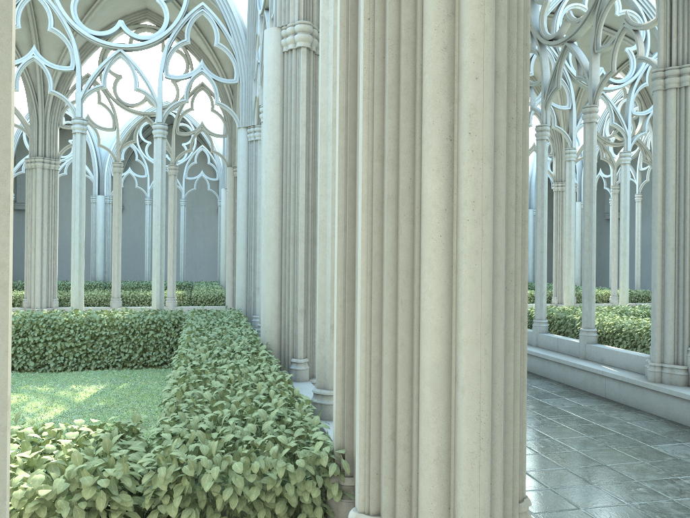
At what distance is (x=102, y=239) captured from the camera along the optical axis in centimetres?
2199

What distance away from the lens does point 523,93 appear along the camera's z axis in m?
2.39

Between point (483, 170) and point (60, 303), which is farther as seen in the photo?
point (60, 303)

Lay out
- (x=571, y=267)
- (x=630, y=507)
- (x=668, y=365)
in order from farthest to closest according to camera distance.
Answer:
1. (x=571, y=267)
2. (x=668, y=365)
3. (x=630, y=507)

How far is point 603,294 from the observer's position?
58.7ft

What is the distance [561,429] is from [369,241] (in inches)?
196

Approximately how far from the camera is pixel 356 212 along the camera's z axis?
8.68 feet

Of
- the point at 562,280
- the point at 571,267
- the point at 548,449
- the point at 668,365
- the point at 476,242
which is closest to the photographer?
the point at 476,242

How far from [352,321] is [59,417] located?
16.2 feet

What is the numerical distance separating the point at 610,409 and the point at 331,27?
18.3ft

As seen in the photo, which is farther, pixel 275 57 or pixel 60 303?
pixel 60 303

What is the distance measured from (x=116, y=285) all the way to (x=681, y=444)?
12.3 metres

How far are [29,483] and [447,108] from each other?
2.15 meters

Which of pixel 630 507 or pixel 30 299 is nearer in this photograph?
pixel 630 507

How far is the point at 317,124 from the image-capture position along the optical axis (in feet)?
19.7

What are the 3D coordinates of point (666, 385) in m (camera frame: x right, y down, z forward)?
(3.71, 1.46, 6.90)

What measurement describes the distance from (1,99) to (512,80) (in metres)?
1.82

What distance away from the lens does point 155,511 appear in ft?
8.01

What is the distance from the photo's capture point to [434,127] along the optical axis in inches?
83.9

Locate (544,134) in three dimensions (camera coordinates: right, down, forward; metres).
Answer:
(3.31, -2.07, 9.95)

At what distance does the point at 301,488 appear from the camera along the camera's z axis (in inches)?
102

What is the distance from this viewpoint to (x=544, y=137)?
996 cm

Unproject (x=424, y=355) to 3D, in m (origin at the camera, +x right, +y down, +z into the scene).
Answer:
(0.28, 0.35, 2.15)
